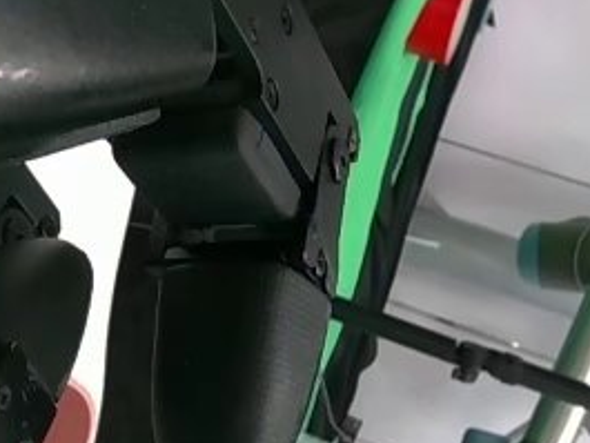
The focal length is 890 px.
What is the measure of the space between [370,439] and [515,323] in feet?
1.432

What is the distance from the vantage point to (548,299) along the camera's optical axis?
6.233ft

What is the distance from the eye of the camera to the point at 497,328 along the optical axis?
2.081m

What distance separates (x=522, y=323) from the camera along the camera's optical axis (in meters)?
2.027

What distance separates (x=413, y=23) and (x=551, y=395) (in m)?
0.395

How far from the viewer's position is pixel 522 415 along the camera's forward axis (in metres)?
2.019

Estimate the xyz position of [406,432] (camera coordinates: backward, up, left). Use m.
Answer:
(-2.084, -0.505, -0.264)

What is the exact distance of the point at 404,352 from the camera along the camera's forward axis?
207.3cm

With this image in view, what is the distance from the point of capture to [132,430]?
37.53 inches

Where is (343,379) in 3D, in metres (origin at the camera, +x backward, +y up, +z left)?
(-1.393, -0.252, -0.077)

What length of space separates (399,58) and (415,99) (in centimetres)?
20.4

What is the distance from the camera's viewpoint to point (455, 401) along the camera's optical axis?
205.1cm

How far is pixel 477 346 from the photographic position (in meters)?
0.869

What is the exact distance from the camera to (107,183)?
54.1 centimetres

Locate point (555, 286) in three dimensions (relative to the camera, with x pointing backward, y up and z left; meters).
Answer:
(-1.578, -0.116, -0.455)
